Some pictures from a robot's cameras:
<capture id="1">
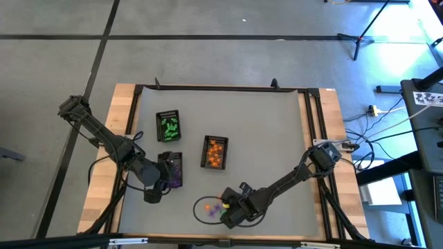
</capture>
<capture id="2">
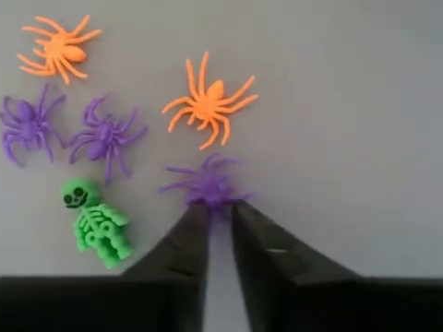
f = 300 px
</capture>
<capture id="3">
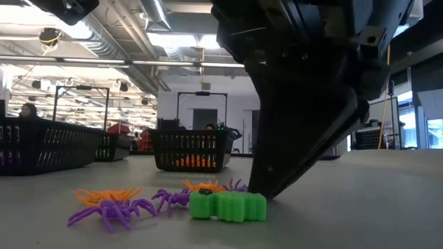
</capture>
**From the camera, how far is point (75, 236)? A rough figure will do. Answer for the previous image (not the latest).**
Approx. 0.12m

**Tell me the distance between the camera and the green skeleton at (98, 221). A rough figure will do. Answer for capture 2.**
Approx. 0.11m

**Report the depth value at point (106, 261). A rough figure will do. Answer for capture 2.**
Approx. 0.11m

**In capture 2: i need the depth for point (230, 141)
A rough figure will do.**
Approx. 0.12m

